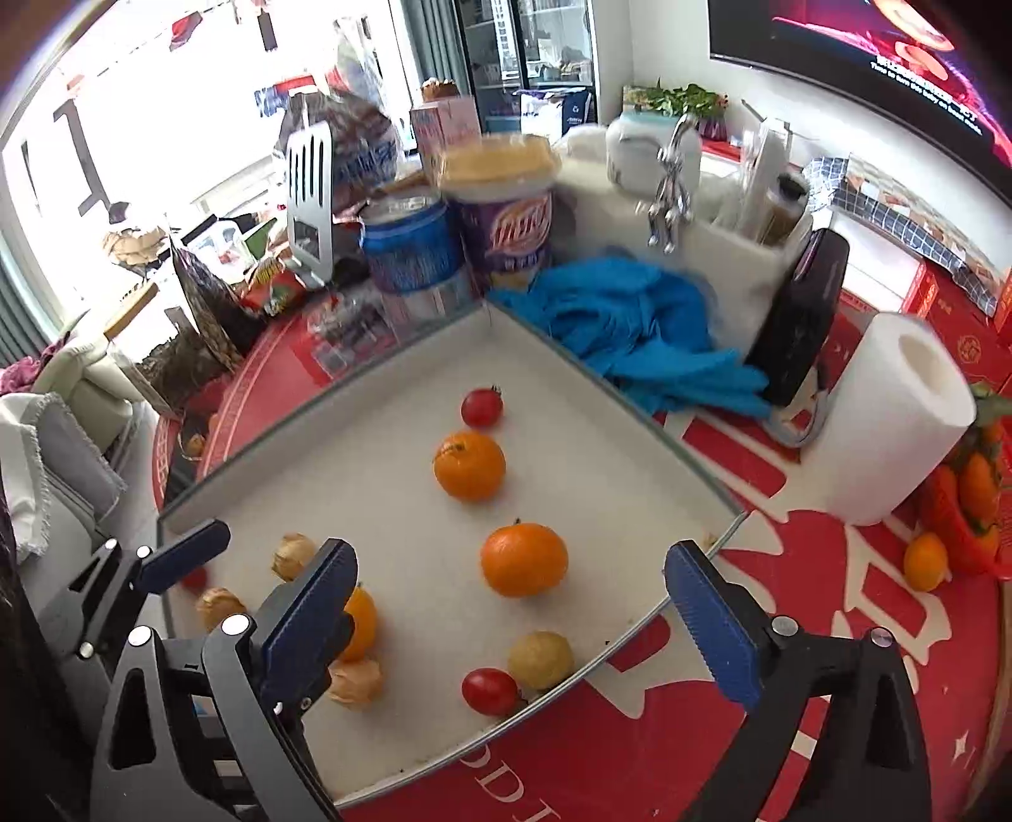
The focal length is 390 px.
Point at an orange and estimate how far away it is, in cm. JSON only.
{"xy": [524, 559], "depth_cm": 14.7}
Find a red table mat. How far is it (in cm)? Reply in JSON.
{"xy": [675, 748], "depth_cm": 11.9}
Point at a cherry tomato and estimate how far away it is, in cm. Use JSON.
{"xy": [489, 692], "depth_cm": 13.2}
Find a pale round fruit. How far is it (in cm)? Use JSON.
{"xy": [541, 660], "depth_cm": 13.4}
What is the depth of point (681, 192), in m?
0.170
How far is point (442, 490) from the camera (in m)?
0.211
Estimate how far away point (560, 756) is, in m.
0.126
